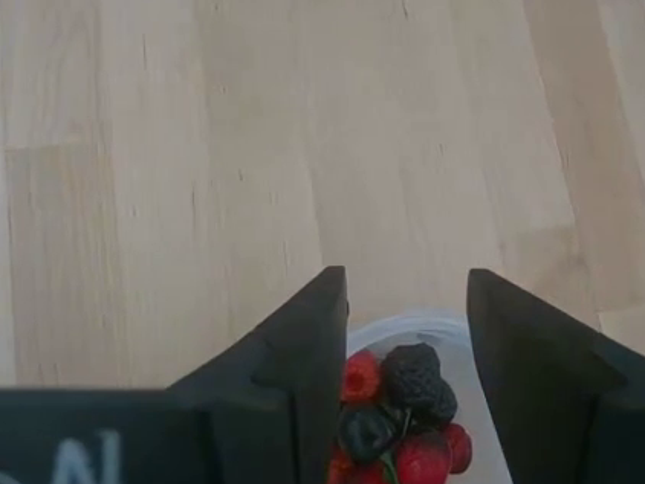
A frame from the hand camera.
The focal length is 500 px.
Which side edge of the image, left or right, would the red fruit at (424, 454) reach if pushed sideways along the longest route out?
left

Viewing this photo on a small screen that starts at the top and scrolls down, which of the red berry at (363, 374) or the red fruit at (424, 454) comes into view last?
the red fruit

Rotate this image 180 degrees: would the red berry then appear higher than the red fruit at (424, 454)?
no

